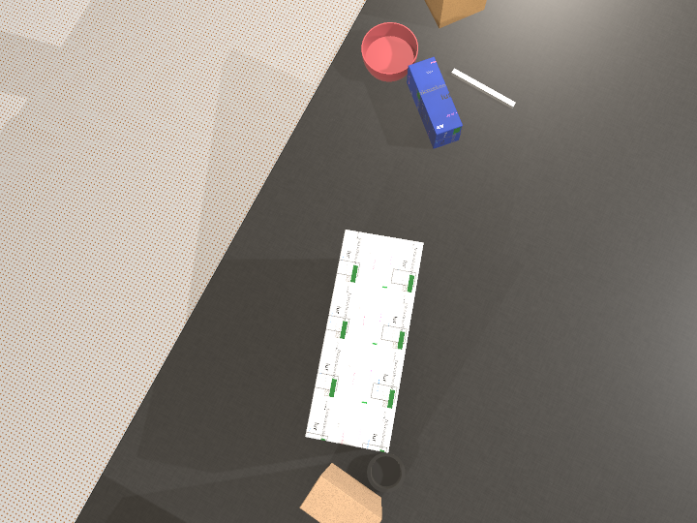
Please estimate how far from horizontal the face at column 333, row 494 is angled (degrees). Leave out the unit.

1

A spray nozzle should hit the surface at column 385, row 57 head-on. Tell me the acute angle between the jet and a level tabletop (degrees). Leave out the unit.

90

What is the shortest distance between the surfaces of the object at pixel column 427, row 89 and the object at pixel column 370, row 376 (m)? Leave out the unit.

0.194

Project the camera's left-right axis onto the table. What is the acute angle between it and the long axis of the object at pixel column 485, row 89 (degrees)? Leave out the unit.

33

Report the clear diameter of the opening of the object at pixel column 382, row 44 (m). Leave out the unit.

0.085

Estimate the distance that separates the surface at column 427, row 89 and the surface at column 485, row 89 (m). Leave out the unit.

0.109

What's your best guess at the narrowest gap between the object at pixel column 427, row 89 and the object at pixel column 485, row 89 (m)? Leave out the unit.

0.029

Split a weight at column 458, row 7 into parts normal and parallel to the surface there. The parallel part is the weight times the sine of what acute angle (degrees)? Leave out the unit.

90

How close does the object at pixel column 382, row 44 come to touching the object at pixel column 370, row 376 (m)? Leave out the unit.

0.289

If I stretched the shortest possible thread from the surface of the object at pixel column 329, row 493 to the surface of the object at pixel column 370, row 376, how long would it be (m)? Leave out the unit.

0.038

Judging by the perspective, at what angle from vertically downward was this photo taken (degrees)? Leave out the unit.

13

